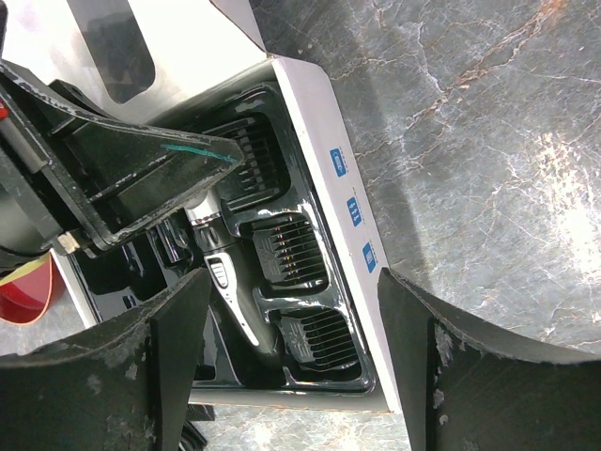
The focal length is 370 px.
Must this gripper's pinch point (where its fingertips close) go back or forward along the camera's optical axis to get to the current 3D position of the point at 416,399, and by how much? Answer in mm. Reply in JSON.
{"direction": "back", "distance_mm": 45}

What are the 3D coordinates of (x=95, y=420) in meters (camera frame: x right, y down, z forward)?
(-0.036, 0.035, 0.065)

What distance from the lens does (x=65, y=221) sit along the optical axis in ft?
0.593

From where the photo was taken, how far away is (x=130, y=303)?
308mm

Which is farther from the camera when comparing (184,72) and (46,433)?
(184,72)

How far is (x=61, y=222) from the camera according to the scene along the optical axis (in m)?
0.178

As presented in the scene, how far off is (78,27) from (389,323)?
0.252m

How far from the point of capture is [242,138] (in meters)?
0.214

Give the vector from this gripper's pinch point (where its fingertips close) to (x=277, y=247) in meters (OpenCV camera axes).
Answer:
(-0.011, -0.008, 0.079)

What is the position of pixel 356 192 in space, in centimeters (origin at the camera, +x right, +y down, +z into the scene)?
(3.5, -2.1, 22.5)

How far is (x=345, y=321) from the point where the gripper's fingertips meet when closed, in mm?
83

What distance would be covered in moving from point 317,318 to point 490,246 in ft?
0.370

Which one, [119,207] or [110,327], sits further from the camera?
[119,207]

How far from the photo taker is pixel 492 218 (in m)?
0.213

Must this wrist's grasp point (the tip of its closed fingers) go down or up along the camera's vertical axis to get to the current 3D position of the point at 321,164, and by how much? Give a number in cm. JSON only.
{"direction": "up", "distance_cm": 5.2}

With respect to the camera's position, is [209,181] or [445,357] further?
[209,181]

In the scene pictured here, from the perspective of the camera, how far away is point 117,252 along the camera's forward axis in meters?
0.331

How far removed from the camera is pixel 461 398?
0.248ft

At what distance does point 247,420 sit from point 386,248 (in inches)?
9.60

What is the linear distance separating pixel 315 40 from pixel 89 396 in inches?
8.85

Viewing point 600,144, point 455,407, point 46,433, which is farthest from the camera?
point 600,144

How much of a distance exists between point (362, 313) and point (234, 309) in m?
0.099

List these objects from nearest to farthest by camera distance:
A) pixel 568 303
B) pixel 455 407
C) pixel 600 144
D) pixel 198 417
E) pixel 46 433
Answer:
pixel 46 433 → pixel 455 407 → pixel 600 144 → pixel 568 303 → pixel 198 417

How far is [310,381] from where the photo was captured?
0.799ft

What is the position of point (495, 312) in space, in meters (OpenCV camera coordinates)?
(0.123, 0.054, 0.228)

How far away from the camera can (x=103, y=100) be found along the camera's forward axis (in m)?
0.237

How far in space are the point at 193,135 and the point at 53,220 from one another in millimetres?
79
